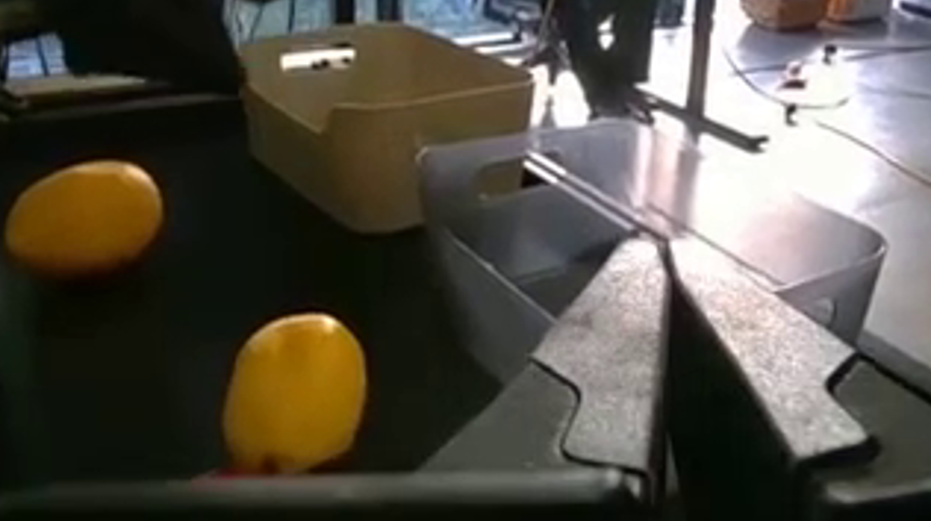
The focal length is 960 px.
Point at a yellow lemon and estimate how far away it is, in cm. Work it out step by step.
Pixel: (296, 384)
Endpoints: (228, 394), (363, 394)
Size in pixels = 363 - 228 = 135 px
Real size ≈ 4.9 cm
Depth = focal length × real size / size in pixels = 960 × 4.9 / 135 = 34.8 cm
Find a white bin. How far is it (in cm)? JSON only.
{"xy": [520, 234], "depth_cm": 51.2}
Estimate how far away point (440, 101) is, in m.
0.553
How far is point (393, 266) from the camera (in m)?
0.525
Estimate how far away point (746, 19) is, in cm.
475.6
